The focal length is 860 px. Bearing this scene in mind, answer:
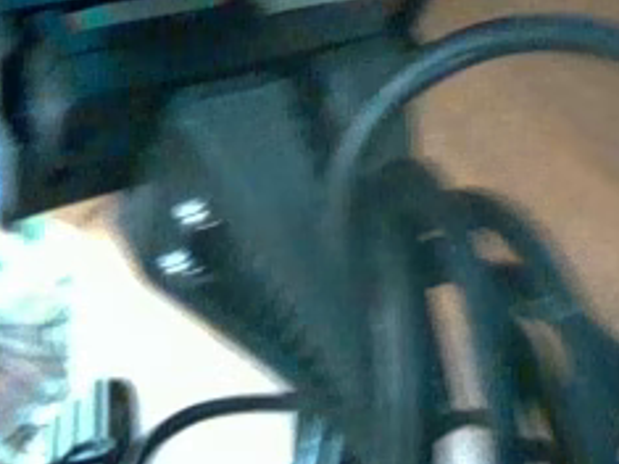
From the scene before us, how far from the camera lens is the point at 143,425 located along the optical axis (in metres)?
0.549

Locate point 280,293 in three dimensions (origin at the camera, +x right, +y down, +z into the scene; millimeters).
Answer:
(-5, 12, 159)

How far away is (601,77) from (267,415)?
10.04 inches

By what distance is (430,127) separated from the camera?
54.2cm

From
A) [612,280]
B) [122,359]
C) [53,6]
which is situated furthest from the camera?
[122,359]

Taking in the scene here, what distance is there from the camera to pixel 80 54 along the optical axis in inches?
6.04

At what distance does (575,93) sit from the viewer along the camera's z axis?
458mm

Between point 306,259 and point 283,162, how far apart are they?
0.019 metres

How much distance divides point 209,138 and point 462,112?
0.391m

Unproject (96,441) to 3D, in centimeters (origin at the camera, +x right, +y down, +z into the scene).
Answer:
(-13.1, 13.0, 53.3)

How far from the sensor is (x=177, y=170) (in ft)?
0.550

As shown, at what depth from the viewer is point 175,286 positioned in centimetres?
19.2

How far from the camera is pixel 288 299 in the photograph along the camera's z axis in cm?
15.8

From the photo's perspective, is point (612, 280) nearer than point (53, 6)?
No

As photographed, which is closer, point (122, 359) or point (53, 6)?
point (53, 6)

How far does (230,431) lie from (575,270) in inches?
8.48

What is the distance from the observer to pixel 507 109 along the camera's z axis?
495mm

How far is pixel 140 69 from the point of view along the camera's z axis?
0.156 metres

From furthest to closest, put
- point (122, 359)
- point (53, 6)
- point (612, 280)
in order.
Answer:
point (122, 359) > point (612, 280) > point (53, 6)

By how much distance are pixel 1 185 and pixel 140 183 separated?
0.027 metres

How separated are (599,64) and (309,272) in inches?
14.10

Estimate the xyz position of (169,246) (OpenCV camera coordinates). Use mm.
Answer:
(-30, 3, 188)
